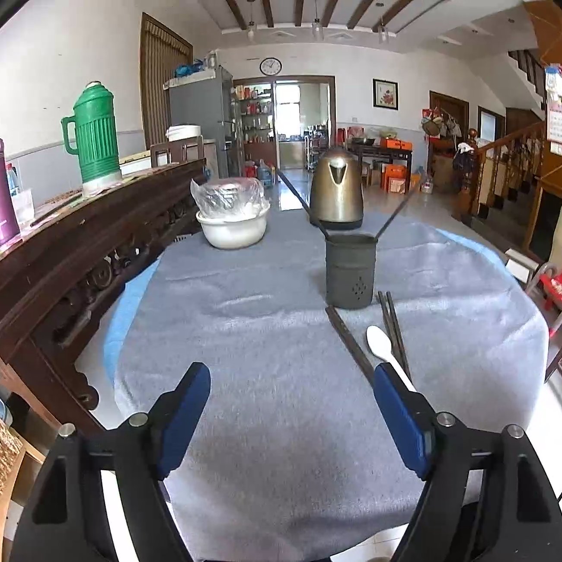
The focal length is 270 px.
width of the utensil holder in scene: 7.4 cm.
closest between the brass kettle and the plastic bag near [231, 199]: The plastic bag.
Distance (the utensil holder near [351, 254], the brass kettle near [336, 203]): 35.1 cm.
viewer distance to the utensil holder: 37.5 cm.
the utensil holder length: 11.4 cm.
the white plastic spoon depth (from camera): 33.5 cm.
